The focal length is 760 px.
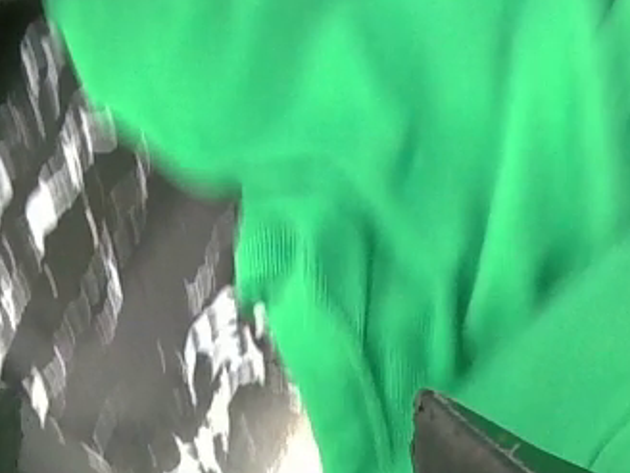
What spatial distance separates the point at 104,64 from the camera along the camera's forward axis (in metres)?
0.334

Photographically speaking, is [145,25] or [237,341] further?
[145,25]

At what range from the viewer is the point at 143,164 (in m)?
0.329

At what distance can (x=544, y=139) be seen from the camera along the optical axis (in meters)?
0.248

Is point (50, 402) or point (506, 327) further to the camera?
point (50, 402)

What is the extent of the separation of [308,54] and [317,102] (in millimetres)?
18

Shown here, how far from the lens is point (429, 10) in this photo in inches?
10.11

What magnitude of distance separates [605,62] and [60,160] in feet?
0.763

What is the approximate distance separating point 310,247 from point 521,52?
9.1 centimetres

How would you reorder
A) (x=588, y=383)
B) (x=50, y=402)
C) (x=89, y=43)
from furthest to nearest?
(x=89, y=43)
(x=50, y=402)
(x=588, y=383)

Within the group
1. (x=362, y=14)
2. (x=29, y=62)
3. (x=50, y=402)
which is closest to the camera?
(x=362, y=14)

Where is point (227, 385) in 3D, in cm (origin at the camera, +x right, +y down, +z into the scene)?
(-3.4, 5.7, 28.4)

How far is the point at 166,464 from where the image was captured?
282mm

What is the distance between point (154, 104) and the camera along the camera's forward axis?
31.5cm

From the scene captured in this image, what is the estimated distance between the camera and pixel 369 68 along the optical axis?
267 mm

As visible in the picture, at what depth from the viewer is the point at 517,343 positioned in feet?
0.746

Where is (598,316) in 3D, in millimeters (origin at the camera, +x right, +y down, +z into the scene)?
(79, 23, 222)

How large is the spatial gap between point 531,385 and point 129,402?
0.158 meters

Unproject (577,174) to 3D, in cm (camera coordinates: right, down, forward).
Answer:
(7.9, -1.8, 24.3)

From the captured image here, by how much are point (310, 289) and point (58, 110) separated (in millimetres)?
170

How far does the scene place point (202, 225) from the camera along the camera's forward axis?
1.015 feet

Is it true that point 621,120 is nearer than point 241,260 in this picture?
Yes

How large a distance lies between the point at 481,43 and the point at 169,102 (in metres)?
0.125
